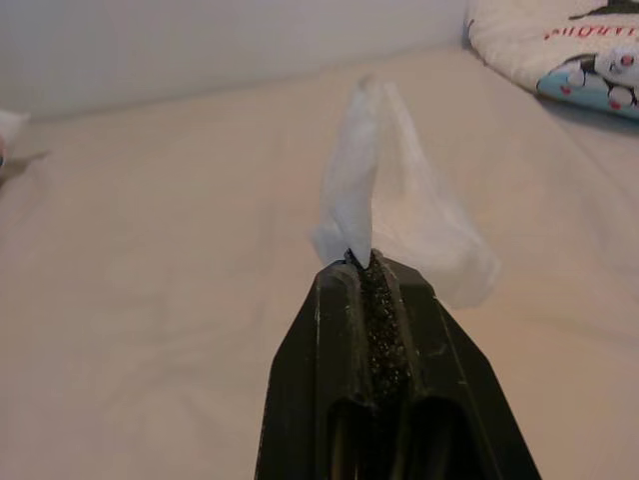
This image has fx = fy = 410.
Operator: Depth-wise, the surface at column 477, row 27 or the surface at column 174, row 364: which comes first?
Robot: The surface at column 174, row 364.
Operator: Depth-wise, the surface at column 181, row 118 or the surface at column 208, row 263: which comes first?
Robot: The surface at column 208, row 263.
Operator: Depth-wise, the surface at column 537, row 41 or the surface at column 285, row 75: which comes first?
Robot: The surface at column 537, row 41.
Operator: The surface at column 252, row 333: more than 0.1 meters from the lens or not? Return a boolean.
Robot: True
Operator: Determine the distance from the surface at column 174, row 364 to the surface at column 208, row 263. Roughly is fine.
Robot: 0.11 meters.
Operator: Between the surface at column 537, row 41 and the surface at column 181, row 118, what's the distance? Roughly is fine.
Robot: 0.61 meters.
Operator: Quick check: how far is the surface at column 477, row 27 from the surface at column 285, row 75? Roughly is fine.
Robot: 0.38 meters.
